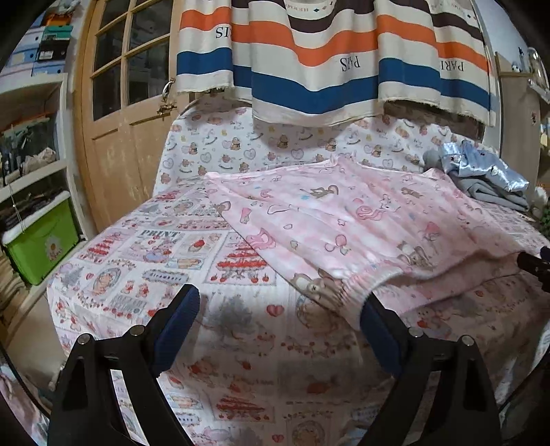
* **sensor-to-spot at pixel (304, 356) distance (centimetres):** 9
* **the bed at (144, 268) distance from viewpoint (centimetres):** 16
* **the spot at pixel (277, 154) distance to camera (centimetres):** 54
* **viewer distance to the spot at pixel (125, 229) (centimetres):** 22
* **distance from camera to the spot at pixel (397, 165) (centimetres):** 51
